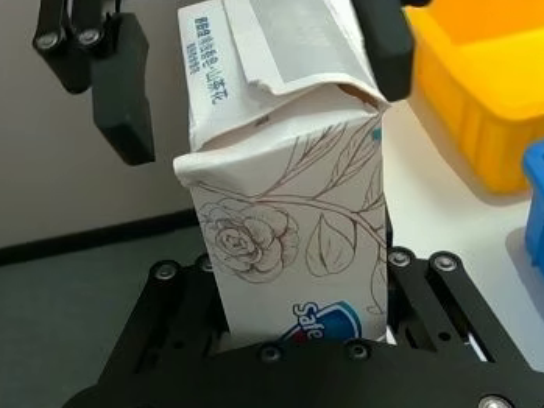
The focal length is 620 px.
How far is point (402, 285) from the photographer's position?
5.92 inches

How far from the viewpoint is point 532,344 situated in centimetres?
33.0

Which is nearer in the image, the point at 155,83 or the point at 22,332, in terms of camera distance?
the point at 155,83

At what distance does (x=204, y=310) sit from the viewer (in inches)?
5.85

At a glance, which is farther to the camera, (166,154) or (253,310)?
(166,154)

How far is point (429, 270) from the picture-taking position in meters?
0.154

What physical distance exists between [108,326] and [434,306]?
115.4cm

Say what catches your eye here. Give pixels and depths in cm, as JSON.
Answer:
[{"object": "cream floral pack", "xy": [300, 175], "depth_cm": 12.1}]

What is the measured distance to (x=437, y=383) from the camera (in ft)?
0.398

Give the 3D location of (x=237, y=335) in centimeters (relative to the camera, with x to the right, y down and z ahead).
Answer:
(-0.8, 3.0, 14.5)

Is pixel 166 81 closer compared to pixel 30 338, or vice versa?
pixel 166 81

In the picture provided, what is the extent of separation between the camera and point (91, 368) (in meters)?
1.170

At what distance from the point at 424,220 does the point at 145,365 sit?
0.944ft

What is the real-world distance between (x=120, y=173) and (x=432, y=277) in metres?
1.132

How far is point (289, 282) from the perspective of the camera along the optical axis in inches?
5.41

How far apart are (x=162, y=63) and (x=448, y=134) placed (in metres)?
0.707

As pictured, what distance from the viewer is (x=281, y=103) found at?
0.388ft

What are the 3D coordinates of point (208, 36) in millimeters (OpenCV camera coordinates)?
(-15, -39, 139)
